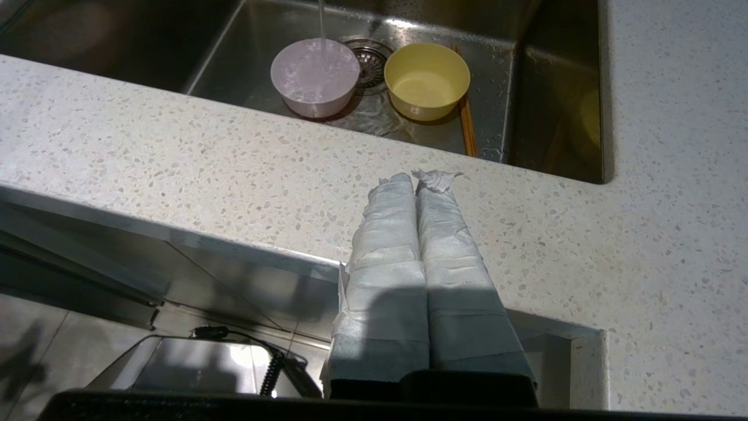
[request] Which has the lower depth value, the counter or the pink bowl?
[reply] the counter
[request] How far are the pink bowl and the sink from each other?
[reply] 16.2 cm
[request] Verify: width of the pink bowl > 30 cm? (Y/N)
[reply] N
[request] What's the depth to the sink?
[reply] 60.1 cm
